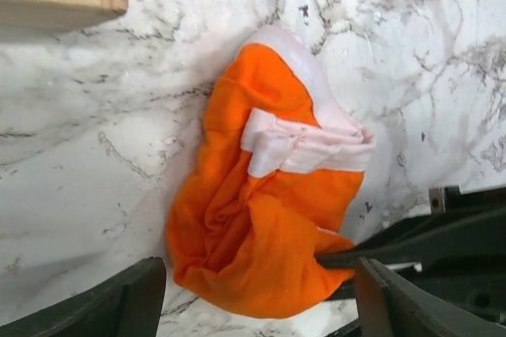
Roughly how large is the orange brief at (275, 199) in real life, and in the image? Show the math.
Real span ≈ 12.0 cm
Edges: (237, 312), (320, 71)
Apparent span = √((320 - 237)² + (312 - 71)²) = 255 px
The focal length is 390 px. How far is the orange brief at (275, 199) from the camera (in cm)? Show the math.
Distance = focal length × real span / apparent span = 390 × 12.0 / 255 = 18.4 cm
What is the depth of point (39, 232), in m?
0.143
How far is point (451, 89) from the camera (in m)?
0.316
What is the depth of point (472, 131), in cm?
36.2
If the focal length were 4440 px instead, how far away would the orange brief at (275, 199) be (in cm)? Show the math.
Distance = focal length × real span / apparent span = 4440 × 12.0 / 255 = 208.9 cm
